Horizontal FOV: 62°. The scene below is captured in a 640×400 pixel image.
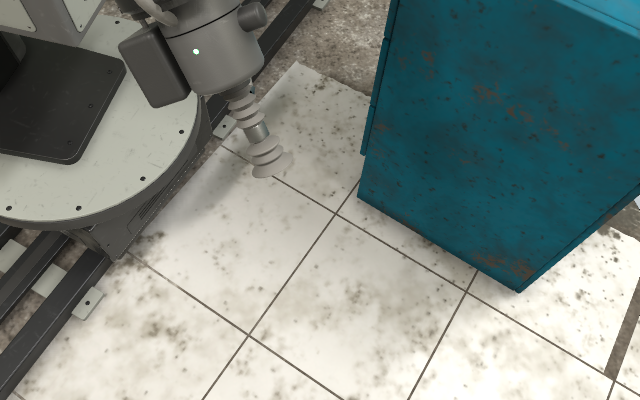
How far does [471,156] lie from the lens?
81.9 centimetres

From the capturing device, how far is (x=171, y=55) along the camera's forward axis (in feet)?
0.86

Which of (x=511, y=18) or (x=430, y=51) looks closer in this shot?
(x=511, y=18)

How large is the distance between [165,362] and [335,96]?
0.69 metres

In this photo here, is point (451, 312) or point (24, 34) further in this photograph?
point (451, 312)

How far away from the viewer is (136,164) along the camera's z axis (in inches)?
34.10

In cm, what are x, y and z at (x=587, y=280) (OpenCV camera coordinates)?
(53.7, 16.2, 107.4)

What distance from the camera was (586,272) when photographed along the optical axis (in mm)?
1082

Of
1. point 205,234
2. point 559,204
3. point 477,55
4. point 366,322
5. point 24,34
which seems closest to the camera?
point 24,34

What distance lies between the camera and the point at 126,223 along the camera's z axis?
3.092 ft

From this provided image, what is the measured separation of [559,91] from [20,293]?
3.135 feet

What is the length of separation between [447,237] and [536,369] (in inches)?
11.37

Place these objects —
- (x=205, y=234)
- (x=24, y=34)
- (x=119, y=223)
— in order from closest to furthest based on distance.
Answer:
1. (x=24, y=34)
2. (x=119, y=223)
3. (x=205, y=234)

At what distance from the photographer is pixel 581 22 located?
21.86 inches

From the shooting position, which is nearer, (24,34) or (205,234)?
(24,34)

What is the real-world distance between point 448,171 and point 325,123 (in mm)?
416

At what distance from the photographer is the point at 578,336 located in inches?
40.16

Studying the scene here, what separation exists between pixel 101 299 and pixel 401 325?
1.868 feet

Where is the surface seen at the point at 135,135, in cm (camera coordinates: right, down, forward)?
(-30.7, -10.7, 89.2)

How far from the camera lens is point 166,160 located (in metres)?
0.87

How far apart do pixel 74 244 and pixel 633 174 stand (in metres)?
0.97

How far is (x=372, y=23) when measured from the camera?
1377mm

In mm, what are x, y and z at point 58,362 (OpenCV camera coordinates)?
(-468, 291, 957)
